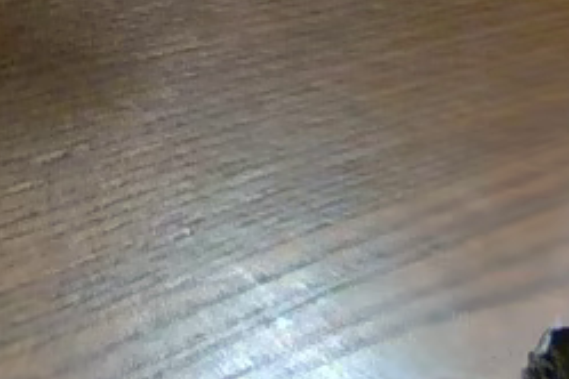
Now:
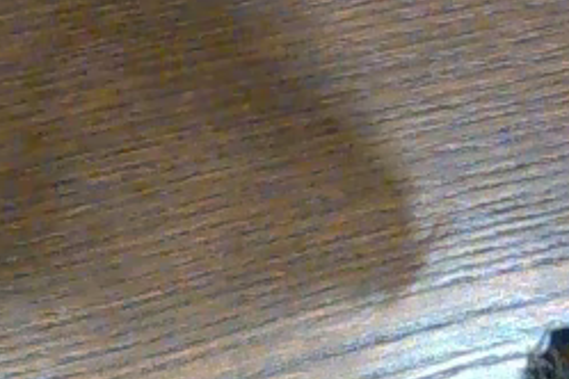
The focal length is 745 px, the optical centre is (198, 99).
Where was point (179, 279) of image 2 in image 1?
[108, 241]
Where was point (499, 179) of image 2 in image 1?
[344, 144]
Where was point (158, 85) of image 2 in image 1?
[96, 71]
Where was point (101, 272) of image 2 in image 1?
[42, 240]
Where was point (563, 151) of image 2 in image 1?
[385, 122]
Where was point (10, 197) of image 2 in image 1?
out of view
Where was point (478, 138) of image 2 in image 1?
[331, 113]
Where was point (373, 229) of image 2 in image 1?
[258, 188]
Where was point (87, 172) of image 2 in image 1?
[33, 149]
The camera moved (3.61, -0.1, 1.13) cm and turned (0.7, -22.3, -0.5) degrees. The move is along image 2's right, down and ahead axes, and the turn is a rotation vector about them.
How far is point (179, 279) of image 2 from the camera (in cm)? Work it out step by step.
In image 1: (108, 241)
Lens distortion: small
Corrected for the turn = (108, 241) rotated by (-0.7, 22.3, 0.5) degrees = (402, 255)
Shift in x = 402 − 179 = 223 px
Pixels from centre = 402 − 198 = 204 px
Depth = (focal length × move right − pixels from centre × move ahead) / shift = (745 × 3.61 − 204 × 1.13) / 223 = (2689.45 − 230.52) / 223 = 2458.93 / 223 = 11.0 cm
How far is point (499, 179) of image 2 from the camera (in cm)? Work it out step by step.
In image 1: (344, 144)
Lens distortion: small
Corrected for the turn = (344, 144) rotated by (-0.7, 22.3, 0.5) degrees = (689, 165)
Shift in x = 689 − 499 = 190 px
Pixels from centre = 689 − 198 = 491 px
Depth = (focal length × move right − pixels from centre × move ahead) / shift = (745 × 3.61 − 491 × 1.13) / 190 = (2689.45 − 554.83) / 190 = 2134.62 / 190 = 11.2 cm
